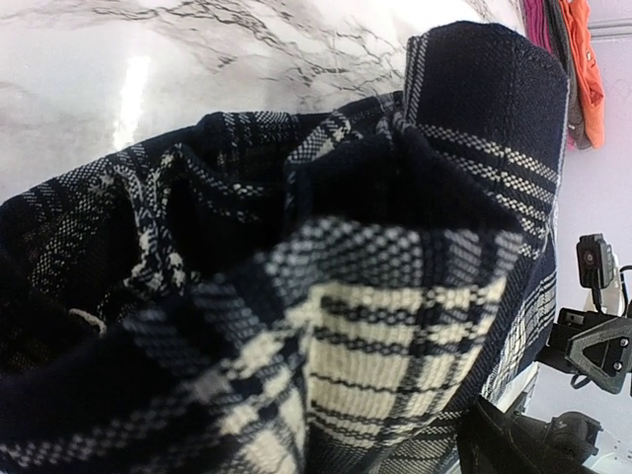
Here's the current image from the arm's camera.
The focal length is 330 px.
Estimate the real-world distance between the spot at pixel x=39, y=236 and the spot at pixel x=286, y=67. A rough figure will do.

0.10 m

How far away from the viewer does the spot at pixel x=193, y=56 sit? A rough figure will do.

0.09 m

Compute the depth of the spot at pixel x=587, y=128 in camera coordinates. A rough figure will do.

0.40 m

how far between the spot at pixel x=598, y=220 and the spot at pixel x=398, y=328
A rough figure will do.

0.67 m

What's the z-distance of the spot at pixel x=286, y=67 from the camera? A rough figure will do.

0.11 m

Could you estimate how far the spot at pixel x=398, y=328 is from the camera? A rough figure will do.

0.05 m

